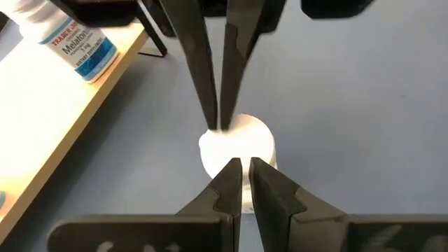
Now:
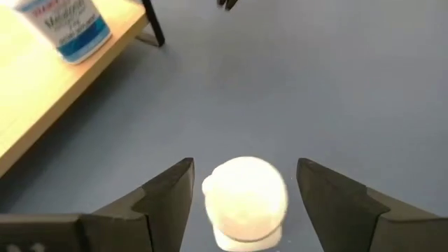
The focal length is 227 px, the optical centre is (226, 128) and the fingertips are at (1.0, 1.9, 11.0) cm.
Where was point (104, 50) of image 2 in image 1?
[114, 66]
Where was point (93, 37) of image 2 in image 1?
[103, 56]
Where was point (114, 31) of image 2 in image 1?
[120, 49]
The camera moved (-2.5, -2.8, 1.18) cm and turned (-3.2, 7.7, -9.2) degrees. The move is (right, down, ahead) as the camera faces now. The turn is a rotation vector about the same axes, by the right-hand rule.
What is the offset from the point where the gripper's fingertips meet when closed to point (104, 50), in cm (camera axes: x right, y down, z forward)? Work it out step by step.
Match in image 1: (114, 66)
Lens distortion: small
With the camera's turn undone = (114, 66) rotated by (3.2, -7.7, 9.2) degrees = (84, 25)
Parallax in y = 25 - 50 = -25 px
Pixels from centre = 25 - 128 = -103 px
Depth = (focal length · move down - pixels from centre · move ahead) / parallax = (227 · (-2.8) - (-103) · 1.18) / (-25) = (-635.6 - (-121.54)) / (-25) = -514.06 / (-25) = 20.6 cm
Right of the camera = (x - centre x) · depth / focal length = (104 - 226) · 20.6 / 227 = -11.1 cm
Down from the camera = (y - centre y) · depth / focal length = (50 - 128) · 20.6 / 227 = -7.1 cm
From the fingertips = (right, down, depth) - fingertips = (-11.1, -7.1, 20.6) - (1.0, 1.9, 11.0) = (-12.1, -9.0, 9.6) cm
Between the fingers? no
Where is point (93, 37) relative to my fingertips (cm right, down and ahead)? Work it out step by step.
Match in image 1: (103, 56)
Lens distortion: small
With the camera's turn undone = (103, 56) rotated by (3.2, -7.7, 9.2) degrees = (73, 11)
Parallax in y = 11 - 37 = -26 px
Pixels from centre = 11 - 128 = -117 px
Depth = (focal length · move down - pixels from centre · move ahead) / parallax = (227 · (-2.8) - (-117) · 1.18) / (-26) = (-635.6 - (-138.06)) / (-26) = -497.54 / (-26) = 19.1 cm
Right of the camera = (x - centre x) · depth / focal length = (93 - 226) · 19.1 / 227 = -11.2 cm
Down from the camera = (y - centre y) · depth / focal length = (37 - 128) · 19.1 / 227 = -7.7 cm
From the fingertips = (right, down, depth) - fingertips = (-11.2, -7.7, 19.1) - (1.0, 1.9, 11.0) = (-12.2, -9.6, 8.1) cm
Between the fingers? no
